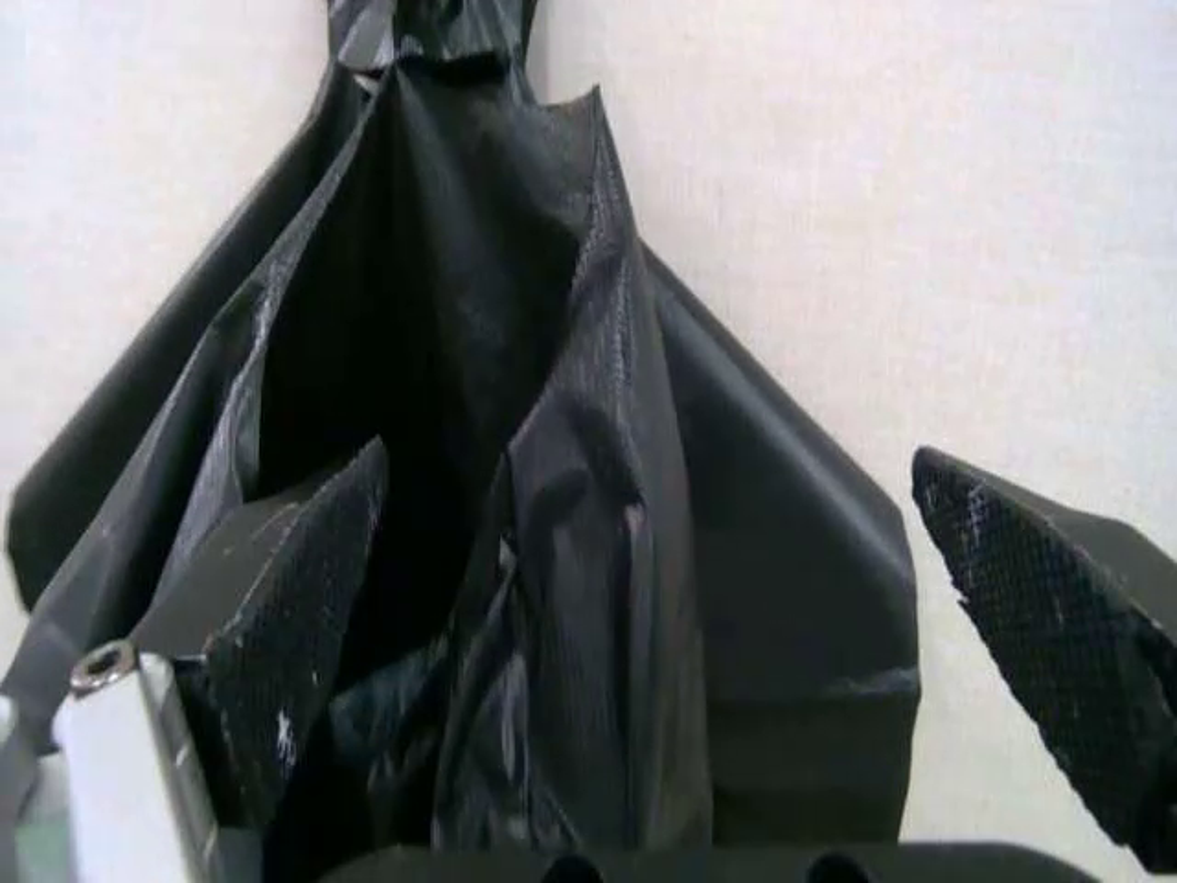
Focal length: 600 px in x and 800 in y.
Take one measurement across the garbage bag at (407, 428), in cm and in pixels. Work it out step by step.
Physical size ≈ 23.4 cm
Edges: (55, 443), (803, 412)
Size in pixels = √((803 − 55)² + (443 − 412)²) = 749 px
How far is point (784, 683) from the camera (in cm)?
17.9
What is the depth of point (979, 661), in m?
0.200
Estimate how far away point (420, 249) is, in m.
0.142
